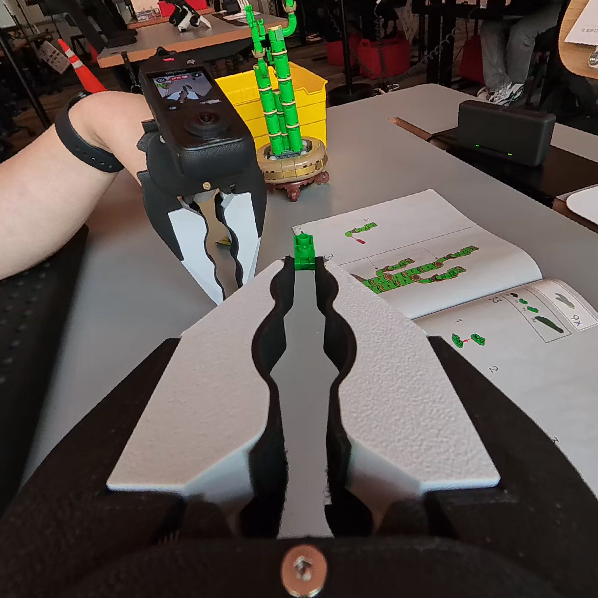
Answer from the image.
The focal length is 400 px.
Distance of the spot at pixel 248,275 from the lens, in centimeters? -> 35.0 cm
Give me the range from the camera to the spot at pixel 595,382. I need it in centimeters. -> 24.8 cm
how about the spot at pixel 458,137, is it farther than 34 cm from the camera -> yes
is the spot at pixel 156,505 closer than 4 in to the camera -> yes
